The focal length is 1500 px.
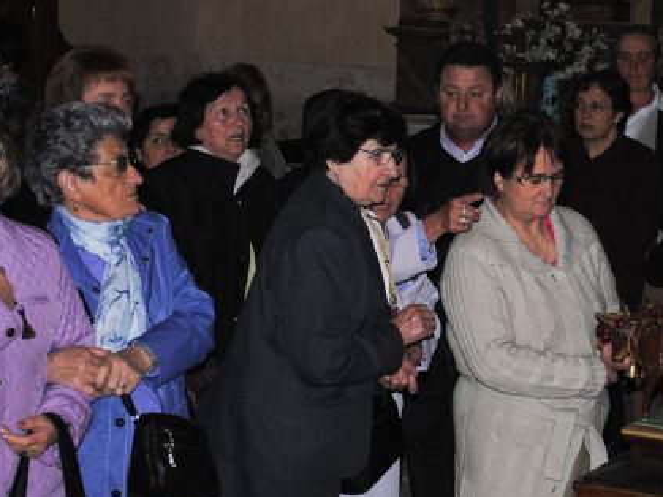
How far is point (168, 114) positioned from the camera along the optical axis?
5.97m

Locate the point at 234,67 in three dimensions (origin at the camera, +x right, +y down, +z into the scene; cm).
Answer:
(-37, -70, 583)

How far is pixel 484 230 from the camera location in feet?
12.9

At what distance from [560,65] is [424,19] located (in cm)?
239

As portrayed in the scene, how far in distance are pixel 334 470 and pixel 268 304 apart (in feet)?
1.46

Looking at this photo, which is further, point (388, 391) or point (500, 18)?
point (500, 18)

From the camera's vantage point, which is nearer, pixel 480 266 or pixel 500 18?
pixel 480 266

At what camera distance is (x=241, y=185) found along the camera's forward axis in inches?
195

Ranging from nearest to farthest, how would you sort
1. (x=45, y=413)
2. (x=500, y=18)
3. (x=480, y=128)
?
(x=45, y=413) → (x=480, y=128) → (x=500, y=18)

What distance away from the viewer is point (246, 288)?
493cm

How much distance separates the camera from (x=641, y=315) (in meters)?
3.64

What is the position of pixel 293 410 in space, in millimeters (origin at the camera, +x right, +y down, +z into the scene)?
(-92, 395, 3658)

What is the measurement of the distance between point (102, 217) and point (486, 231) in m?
0.99

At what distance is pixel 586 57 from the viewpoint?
31.0ft

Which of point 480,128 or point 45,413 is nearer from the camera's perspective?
point 45,413

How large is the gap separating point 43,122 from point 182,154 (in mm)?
1138

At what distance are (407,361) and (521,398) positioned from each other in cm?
33

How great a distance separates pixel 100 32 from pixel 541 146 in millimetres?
9406

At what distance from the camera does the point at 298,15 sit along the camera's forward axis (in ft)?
43.5

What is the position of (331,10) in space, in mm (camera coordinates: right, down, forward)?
(1, -2071, 13051)

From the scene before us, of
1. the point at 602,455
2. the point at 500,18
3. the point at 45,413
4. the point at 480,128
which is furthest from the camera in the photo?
the point at 500,18

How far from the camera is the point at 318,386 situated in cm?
366

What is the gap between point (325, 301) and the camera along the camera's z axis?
3.61 meters
